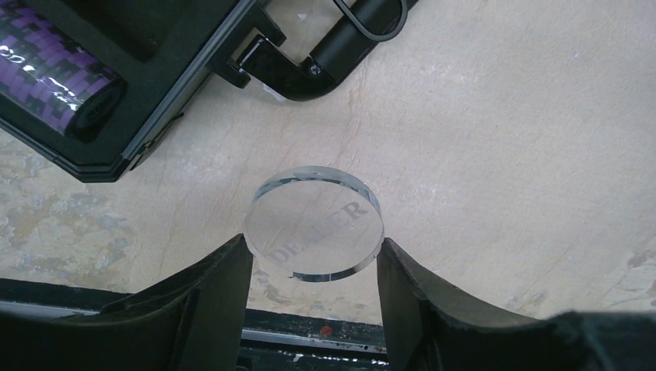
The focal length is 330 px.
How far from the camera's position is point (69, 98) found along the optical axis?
0.14m

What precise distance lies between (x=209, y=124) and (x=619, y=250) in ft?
1.11

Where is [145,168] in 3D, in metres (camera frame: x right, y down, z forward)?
(-0.124, -0.012, 0.220)

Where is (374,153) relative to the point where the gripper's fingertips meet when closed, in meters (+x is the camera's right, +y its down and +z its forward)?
(0.036, -0.047, 0.080)

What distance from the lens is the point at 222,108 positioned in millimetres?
209

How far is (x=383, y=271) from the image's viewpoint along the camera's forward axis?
0.417ft

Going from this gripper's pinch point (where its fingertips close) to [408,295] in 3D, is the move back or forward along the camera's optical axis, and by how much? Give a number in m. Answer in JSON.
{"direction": "back", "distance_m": 0.061}

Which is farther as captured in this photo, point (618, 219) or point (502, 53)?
point (618, 219)

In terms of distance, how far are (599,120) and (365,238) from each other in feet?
0.66

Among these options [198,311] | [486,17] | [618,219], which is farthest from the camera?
[618,219]

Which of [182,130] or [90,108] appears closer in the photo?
[90,108]

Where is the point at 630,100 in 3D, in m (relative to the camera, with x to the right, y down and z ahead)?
(0.203, -0.059, 0.225)

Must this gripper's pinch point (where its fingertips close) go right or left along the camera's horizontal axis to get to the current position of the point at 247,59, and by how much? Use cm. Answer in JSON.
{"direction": "left", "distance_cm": 3.3}

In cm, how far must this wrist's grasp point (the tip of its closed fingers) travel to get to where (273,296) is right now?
14.4

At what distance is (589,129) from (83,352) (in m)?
0.29

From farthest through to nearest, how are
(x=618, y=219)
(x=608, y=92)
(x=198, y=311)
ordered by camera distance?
1. (x=618, y=219)
2. (x=608, y=92)
3. (x=198, y=311)

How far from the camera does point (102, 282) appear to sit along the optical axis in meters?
0.25

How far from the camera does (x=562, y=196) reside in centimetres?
25.2

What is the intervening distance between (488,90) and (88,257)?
1.003ft

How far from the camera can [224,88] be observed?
0.20m

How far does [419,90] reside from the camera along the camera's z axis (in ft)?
0.70

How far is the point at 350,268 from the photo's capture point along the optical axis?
0.16 metres

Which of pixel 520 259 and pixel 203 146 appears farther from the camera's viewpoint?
pixel 520 259

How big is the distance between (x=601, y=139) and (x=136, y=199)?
330mm

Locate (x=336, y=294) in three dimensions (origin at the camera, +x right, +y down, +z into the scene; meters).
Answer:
(0.003, 0.089, 0.274)

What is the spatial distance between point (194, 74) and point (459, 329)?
149mm

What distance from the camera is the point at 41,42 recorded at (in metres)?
0.13
